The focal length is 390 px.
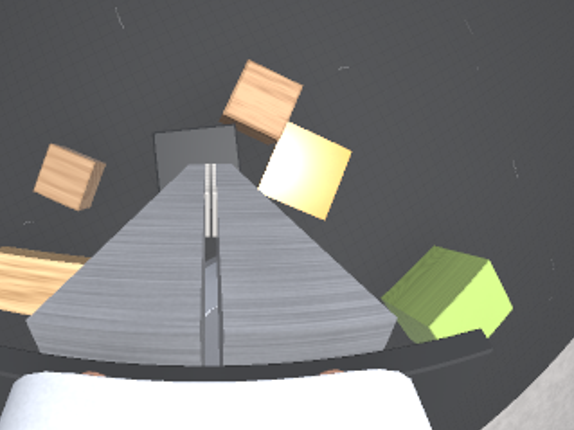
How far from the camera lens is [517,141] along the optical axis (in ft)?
0.951

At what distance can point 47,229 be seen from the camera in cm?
20.9

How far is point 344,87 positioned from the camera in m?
0.246

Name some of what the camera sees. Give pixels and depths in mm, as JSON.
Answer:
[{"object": "block", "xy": [448, 295], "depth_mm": 218}, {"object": "tile", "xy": [304, 171], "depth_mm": 240}, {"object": "cube", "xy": [195, 150], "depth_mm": 186}]

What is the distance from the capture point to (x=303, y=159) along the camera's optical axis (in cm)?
23.9

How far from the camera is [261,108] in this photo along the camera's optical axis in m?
0.200

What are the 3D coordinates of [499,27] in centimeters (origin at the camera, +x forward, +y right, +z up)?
(27.8, 19.5, 15.0)

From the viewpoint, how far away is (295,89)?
0.204 m

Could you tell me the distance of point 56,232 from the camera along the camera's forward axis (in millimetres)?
211

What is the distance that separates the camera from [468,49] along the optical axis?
27.0cm

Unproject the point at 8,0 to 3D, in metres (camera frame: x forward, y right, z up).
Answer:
(0.183, -0.189, 0.140)
